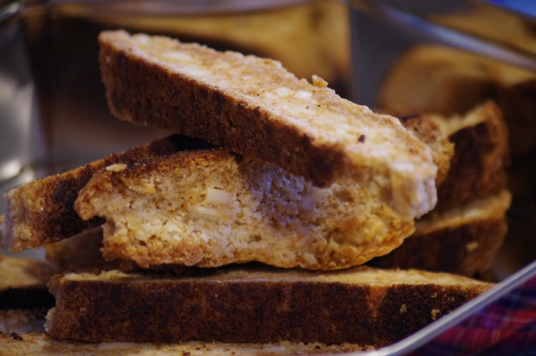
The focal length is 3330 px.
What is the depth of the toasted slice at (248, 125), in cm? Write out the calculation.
Opposite edges: (100, 55), (437, 174)
Actual size ≈ 8.8 cm
Size in the image = √((437 − 100)² + (174 − 55)²) = 357 px
Depth = focal length × actual size / size in the image = 3330 × 8.8 / 357 = 82.1 cm
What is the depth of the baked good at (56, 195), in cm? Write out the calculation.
Opposite edges: (3, 216), (213, 145)
Actual size ≈ 5.6 cm
Size in the image = √((213 − 3)² + (216 − 145)²) = 222 px
Depth = focal length × actual size / size in the image = 3330 × 5.6 / 222 = 84.0 cm
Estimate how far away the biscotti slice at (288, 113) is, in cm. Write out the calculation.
Opposite edges: (100, 55), (437, 175)
Actual size ≈ 8.8 cm
Size in the image = √((437 − 100)² + (175 − 55)²) = 358 px
Depth = focal length × actual size / size in the image = 3330 × 8.8 / 358 = 81.9 cm
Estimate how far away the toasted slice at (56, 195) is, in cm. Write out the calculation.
Opposite edges: (3, 216), (215, 146)
Actual size ≈ 5.6 cm
Size in the image = √((215 − 3)² + (216 − 146)²) = 223 px
Depth = focal length × actual size / size in the image = 3330 × 5.6 / 223 = 83.6 cm
